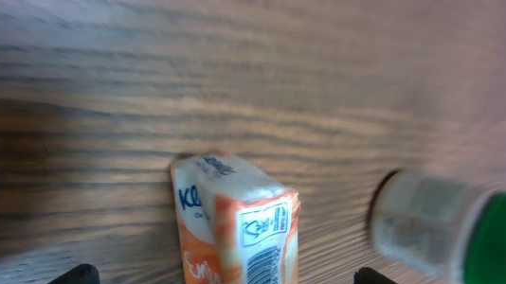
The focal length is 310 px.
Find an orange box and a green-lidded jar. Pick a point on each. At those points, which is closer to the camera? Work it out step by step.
Orange box: at (236, 206), depth ≈ 8.2 cm
Green-lidded jar: at (453, 227), depth ≈ 17.6 cm
Depths: 8.2 < 17.6
Closer: orange box
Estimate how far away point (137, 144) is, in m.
0.116
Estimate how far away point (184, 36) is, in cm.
11.7
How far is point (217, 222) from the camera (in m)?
0.086
